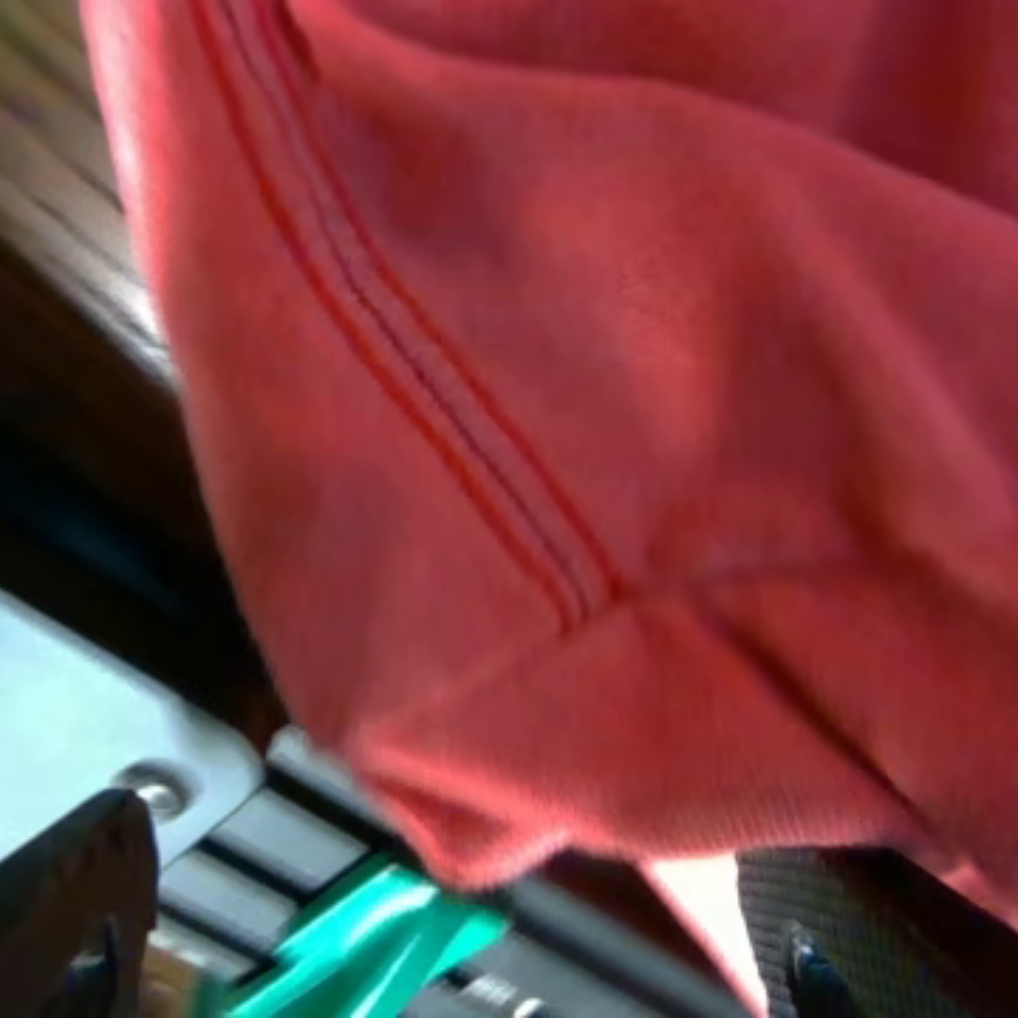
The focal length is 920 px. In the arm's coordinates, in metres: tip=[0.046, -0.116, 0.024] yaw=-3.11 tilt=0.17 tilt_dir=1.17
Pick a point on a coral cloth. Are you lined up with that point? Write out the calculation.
Coral cloth: at (759, 329)
Spot straight below the gripper: (440, 823)
Offset right in the image ≈ 0.029 m
Offset up in the image ≈ 0.046 m
Image right, in the arm's axes = (cos(yaw), sin(yaw)) = (cos(-3.11), sin(-3.11)) = (-1.000, -0.032)
Image up, in the arm's axes = (-sin(yaw), cos(yaw)) = (0.032, -1.000)
Move = offset right × image right + offset up × image up = 0.029 × (-1.000, -0.032) + 0.046 × (0.032, -1.000) = (-0.028, -0.047) m
New position = tip + move = (0.046, -0.116) + (-0.028, -0.047) = (0.018, -0.163) m
Distance to move = √((-0.028)² + (-0.047)²) = 0.055 m
Lined up (within 0.02 m)? 0.055 ≥ 0.02, so no
